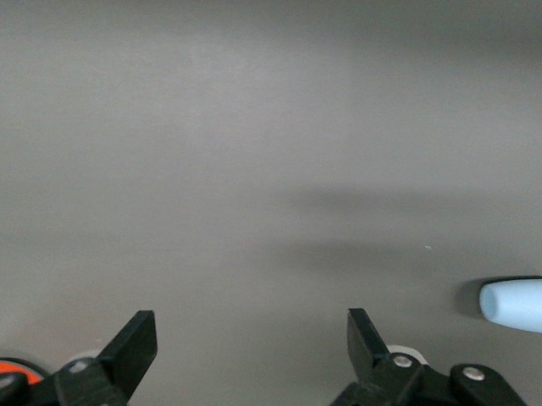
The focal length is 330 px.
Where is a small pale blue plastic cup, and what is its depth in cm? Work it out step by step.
Location: (511, 304)
Edges: (510, 280), (510, 326)
Apparent size = 326 - 280 = 46 px
Actual size ≈ 6.4 cm
Distance from the camera = focal length * actual size / apparent size = 330 * 6.4 / 46 = 45.9 cm
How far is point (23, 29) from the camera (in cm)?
43.7
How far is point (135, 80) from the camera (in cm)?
44.6
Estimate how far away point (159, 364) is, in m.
0.552
